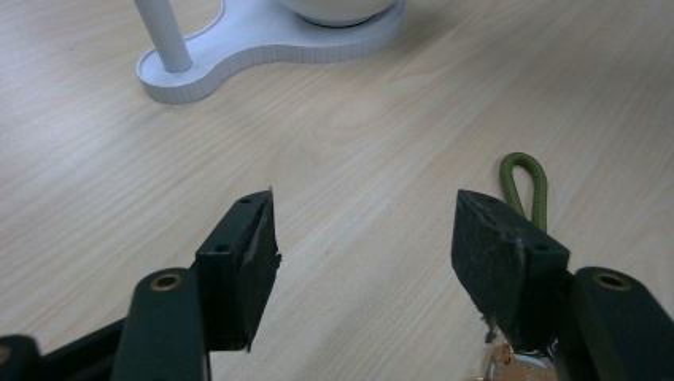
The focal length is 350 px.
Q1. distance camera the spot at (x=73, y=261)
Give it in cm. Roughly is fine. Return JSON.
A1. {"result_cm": 18}

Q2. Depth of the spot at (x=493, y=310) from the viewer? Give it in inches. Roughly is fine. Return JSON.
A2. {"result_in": 3}

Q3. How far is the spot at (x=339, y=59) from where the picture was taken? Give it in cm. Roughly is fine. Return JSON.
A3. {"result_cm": 28}

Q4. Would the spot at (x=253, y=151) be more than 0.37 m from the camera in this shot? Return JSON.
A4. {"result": false}

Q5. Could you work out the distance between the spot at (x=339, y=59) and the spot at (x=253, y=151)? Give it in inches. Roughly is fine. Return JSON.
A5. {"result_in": 4}

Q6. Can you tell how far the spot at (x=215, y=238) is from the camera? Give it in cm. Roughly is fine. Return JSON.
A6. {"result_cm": 7}

